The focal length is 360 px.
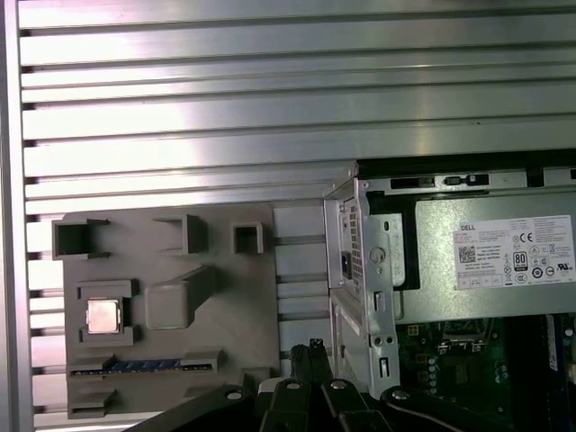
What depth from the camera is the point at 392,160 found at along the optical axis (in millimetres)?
212

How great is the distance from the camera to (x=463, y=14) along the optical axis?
0.392 m

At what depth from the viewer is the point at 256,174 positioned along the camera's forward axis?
1.249 ft

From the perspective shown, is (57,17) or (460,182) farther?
(57,17)

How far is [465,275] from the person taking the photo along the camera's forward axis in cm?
22.1

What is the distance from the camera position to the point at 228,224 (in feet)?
1.224

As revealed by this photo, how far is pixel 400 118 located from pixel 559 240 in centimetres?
21.1

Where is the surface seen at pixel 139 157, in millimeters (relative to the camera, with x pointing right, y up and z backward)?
(-158, 67, -379)

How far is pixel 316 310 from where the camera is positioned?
0.376 meters

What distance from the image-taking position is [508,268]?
0.222 m

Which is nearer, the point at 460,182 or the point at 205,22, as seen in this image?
the point at 460,182

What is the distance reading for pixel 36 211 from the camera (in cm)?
37.4

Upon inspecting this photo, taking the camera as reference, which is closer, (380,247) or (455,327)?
(380,247)

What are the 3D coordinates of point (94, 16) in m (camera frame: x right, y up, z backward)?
(-0.210, 0.221, -0.382)

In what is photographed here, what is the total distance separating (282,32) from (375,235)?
11.21 inches

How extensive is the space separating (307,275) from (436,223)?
0.182 metres

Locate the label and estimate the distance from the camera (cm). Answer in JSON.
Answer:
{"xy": [513, 255], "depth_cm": 22.2}

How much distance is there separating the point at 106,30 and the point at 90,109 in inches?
3.49
